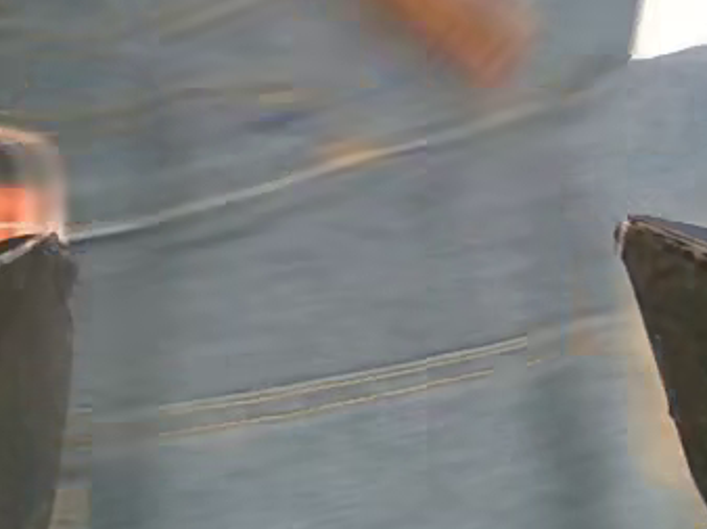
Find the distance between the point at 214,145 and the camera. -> Somewhere near 26.9 centimetres.
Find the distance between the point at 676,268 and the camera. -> Somewhere near 9.5 centimetres.
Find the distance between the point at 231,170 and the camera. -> Somewhere near 26.8 centimetres.
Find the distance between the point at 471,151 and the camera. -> Somewhere near 31.5 centimetres.
